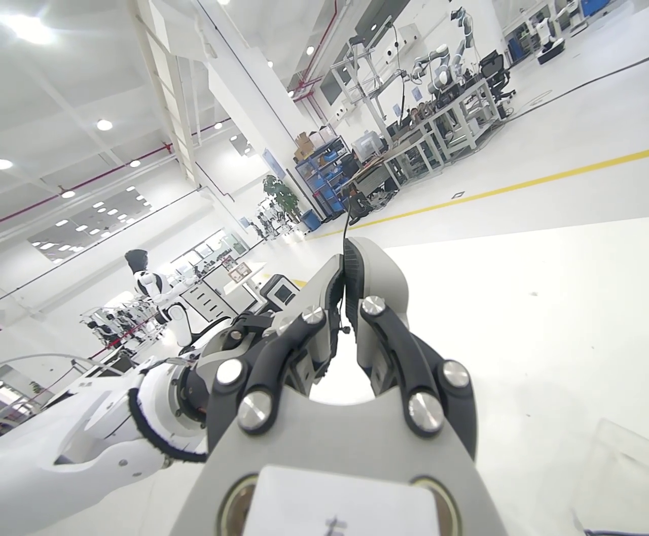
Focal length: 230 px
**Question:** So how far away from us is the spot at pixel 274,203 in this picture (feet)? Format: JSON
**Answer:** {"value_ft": 21}

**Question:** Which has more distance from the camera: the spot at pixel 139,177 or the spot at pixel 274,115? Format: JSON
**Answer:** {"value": "spot at pixel 139,177"}

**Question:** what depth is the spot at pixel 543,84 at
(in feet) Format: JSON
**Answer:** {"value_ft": 13}

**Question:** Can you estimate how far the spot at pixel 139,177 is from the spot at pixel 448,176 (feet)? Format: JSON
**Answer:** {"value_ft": 25}

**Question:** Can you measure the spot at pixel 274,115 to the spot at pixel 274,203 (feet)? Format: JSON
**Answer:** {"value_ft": 7}

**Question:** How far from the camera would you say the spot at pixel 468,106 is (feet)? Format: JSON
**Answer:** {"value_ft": 12}

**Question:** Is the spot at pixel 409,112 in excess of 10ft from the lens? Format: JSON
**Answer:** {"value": true}

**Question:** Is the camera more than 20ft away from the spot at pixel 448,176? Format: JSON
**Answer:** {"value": false}

